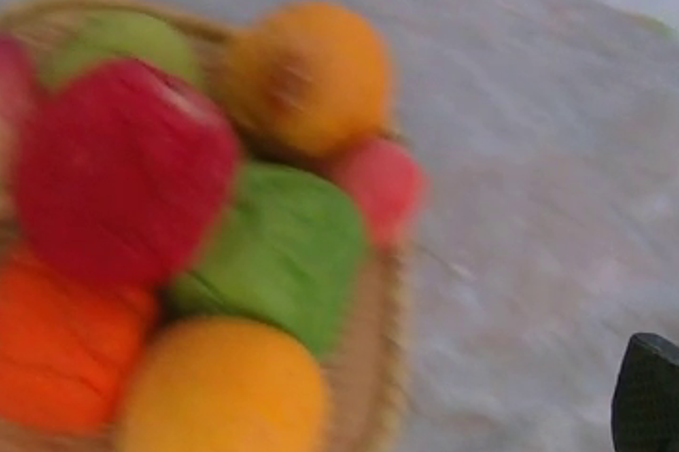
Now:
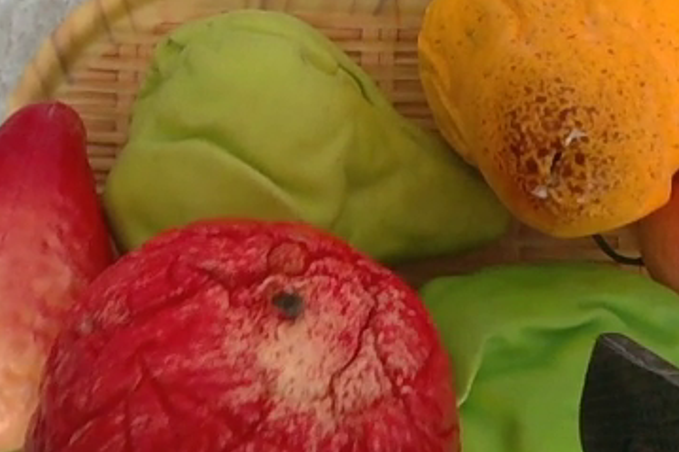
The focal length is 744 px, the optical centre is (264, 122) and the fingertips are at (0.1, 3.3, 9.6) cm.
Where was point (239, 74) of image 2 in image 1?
[139, 31]
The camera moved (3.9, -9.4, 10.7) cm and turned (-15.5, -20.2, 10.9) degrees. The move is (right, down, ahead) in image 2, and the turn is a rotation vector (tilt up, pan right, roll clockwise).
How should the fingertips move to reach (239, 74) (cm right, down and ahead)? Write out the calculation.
Same point in image 1: (139, 31)
Lens distortion: small
Without the rotation = (139, 31) rotated by (15.5, 20.2, -10.9) degrees = (368, -185)
Disparity in y = -185 - 74 = -259 px
Pixels from centre = -185 - 122 = -307 px
Depth = (focal length × move down - pixels from centre × move ahead) / disparity = (744 × (-9.4) - (-307) × 10.7) / (-259) = (-6993.6 - (-3284.9)) / (-259) = -3708.7 / (-259) = 14.3 cm
Right of the camera = (x - centre x) × depth / focal length = (239 - 264) × 14.3 / 744 = -0.5 cm
Down from the camera = (y - centre y) × depth / focal length = (74 - 122) × 14.3 / 744 = -0.9 cm
From the fingertips = (right, down, depth) - fingertips = (-0.5, -0.9, 14.3) - (0.1, 3.3, 9.6) = (-0.6, -4.2, 4.7) cm
Would closing now pinch that exact spot? no
